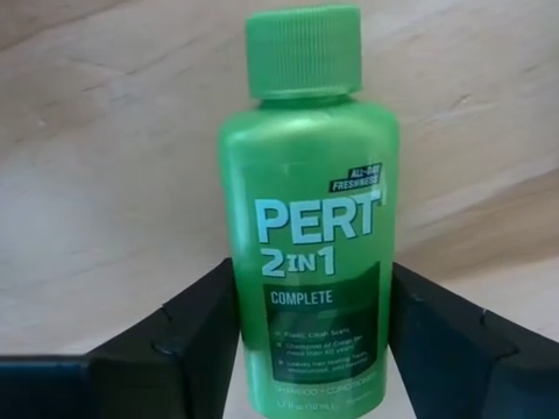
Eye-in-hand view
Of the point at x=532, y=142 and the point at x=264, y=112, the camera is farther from the point at x=532, y=142.
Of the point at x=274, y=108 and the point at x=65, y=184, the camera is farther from the point at x=65, y=184.
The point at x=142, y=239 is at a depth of ten centimetres.
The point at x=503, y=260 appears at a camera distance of eleven centimetres.
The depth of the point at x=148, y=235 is ten centimetres.
